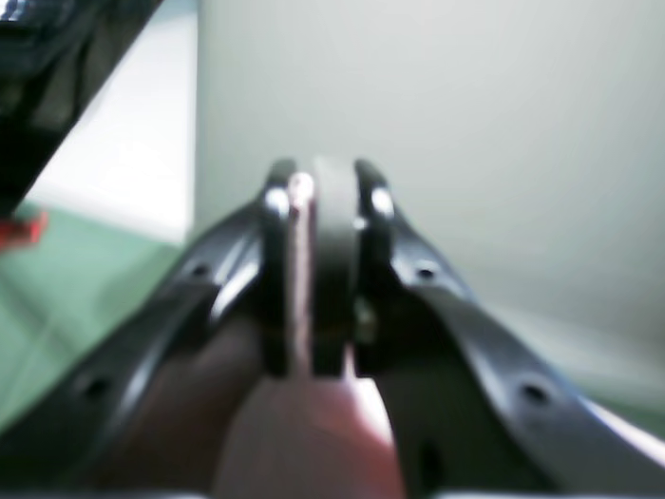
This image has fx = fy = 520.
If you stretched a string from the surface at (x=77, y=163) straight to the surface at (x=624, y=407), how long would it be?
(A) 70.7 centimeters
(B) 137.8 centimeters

(A) 70.7 centimeters

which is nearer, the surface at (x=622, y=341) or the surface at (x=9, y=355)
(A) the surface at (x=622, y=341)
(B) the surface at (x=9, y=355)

(B) the surface at (x=9, y=355)

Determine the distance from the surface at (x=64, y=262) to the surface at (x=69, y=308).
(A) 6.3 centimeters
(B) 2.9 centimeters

(A) 6.3 centimeters

